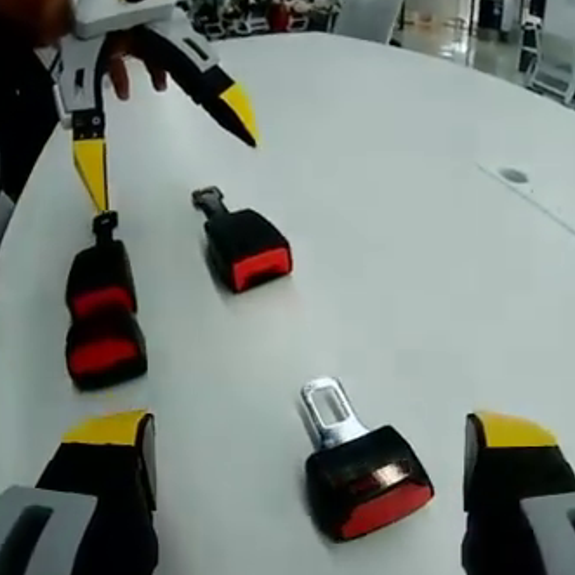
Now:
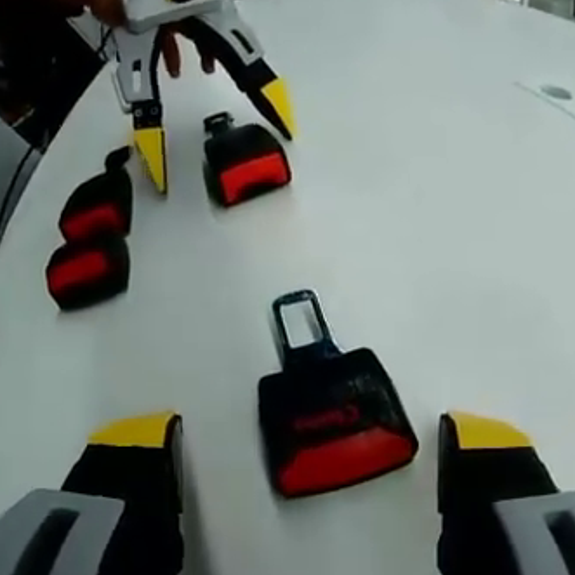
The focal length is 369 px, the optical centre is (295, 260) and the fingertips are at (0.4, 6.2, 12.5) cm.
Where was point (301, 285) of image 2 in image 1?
[321, 373]
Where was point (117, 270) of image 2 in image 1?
[138, 354]
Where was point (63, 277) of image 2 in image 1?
[85, 360]
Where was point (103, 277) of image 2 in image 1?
[126, 361]
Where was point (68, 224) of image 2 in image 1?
[76, 301]
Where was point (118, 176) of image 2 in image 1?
[113, 248]
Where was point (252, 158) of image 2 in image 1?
[260, 252]
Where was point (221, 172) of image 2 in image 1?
[232, 263]
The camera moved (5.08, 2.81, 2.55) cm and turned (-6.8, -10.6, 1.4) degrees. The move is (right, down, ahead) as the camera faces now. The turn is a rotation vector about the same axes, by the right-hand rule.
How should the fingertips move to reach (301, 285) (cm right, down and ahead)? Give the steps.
In image 1: (321, 373)
Lens distortion: small
Corrected for the turn = (321, 373) rotated by (6.8, 10.6, -1.4) degrees = (392, 328)
Parallax in x = 392 - 301 = 91 px
Pixels from centre = 392 - 295 = 97 px
Depth = (focal length * move right - pixels from centre * move ahead) / parallax = (369 * 5.08 - 97 * 2.55) / 91 = (1874.52 - 247.35) / 91 = 1627.17 / 91 = 17.9 cm
Right of the camera = (x - centre x) * depth / focal length = (301 - 295) * 17.9 / 369 = 0.3 cm
Down from the camera = (y - centre y) * depth / focal length = (285 - 260) * 17.9 / 369 = 1.2 cm
Offset = (right, down, depth) - fingertips = (0.3, 1.2, 17.9) - (0.4, 6.2, 12.5) = (-0.1, -5.0, 5.4) cm
Would closing now pinch that exact spot? no
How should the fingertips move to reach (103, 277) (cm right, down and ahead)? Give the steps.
In image 1: (126, 361)
Lens distortion: significant, but it mostly cancels in the depth
Corrected for the turn = (126, 361) rotated by (6.8, 10.6, -1.4) degrees = (208, 313)
Parallax in x = 208 - 103 = 105 px
Pixels from centre = 208 - 295 = -87 px
Depth = (focal length * move right - pixels from centre * move ahead) / parallax = (369 * 5.08 - (-87) * 2.55) / 105 = (1874.52 - (-221.85)) / 105 = 2096.37 / 105 = 20.0 cm
Right of the camera ≈ -11.6 cm
Down from the camera ≈ 1.0 cm
Offset = (right, down, depth) - fingertips = (-11.6, 1.0, 20.0) - (0.4, 6.2, 12.5) = (-12.0, -5.2, 7.5) cm
Would closing now pinch that exact spot? no
